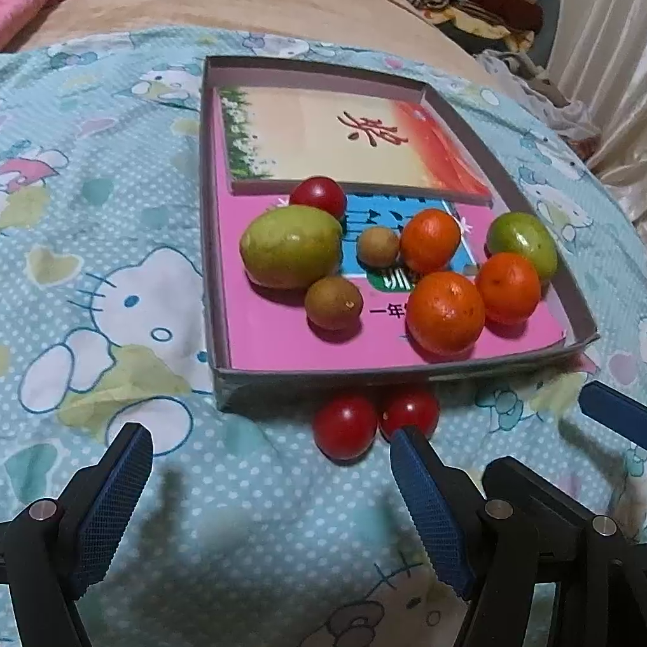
### Size comparison in the real world: which is bigger, the tomato near (x=345, y=425) or the yellow-green fruit near (x=291, y=245)?
The yellow-green fruit.

### With the tomato near (x=345, y=425) as the fixed target, is the yellow-green fruit near (x=291, y=245) moved down or up in the image?
Down.

